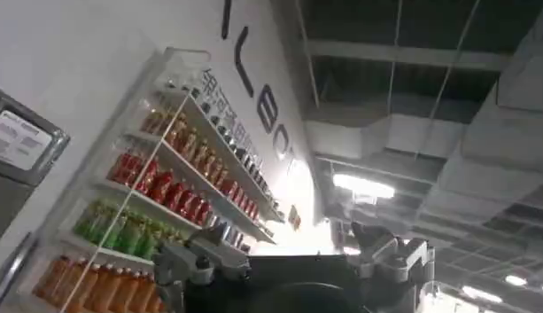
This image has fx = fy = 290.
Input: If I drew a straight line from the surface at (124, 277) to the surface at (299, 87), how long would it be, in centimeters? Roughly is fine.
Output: 356 centimeters
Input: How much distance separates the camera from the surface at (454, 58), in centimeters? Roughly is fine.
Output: 316 centimeters
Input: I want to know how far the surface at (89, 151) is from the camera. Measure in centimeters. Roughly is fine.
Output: 162 centimeters
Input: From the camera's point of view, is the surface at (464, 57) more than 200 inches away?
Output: no
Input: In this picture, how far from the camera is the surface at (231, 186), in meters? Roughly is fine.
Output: 2.65 meters
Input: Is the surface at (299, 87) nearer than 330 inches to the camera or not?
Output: yes
